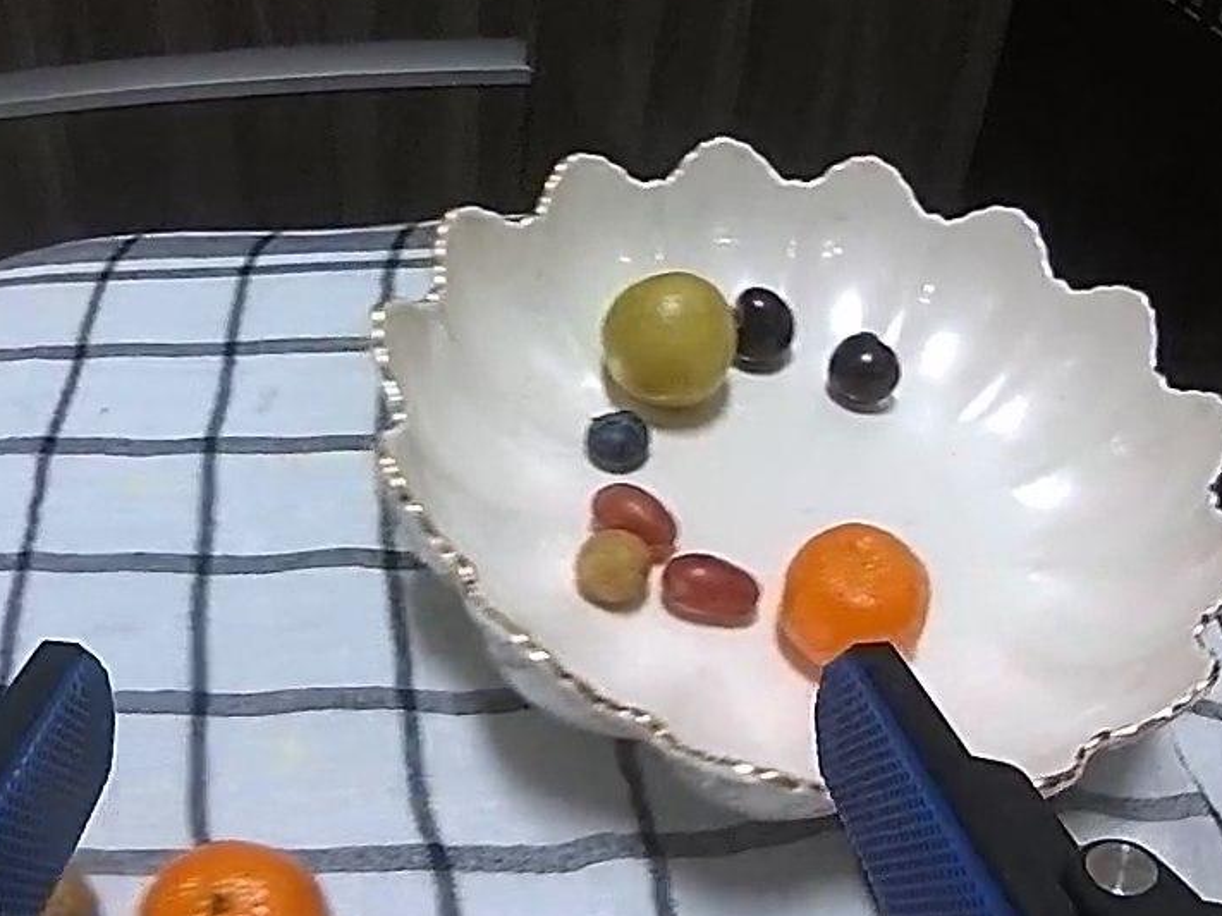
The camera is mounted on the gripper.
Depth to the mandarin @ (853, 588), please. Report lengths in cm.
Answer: That's 27.8 cm.
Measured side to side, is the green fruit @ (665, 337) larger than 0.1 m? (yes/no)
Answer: No
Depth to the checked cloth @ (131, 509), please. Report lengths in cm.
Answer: Maybe 34.5 cm.
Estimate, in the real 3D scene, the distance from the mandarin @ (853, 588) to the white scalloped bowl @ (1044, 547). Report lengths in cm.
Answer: It comes to 10.1 cm.
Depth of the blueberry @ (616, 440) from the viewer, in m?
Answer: Its depth is about 0.353 m.
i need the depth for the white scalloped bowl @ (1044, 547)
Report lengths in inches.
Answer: The white scalloped bowl @ (1044, 547) sits about 12.7 in away.
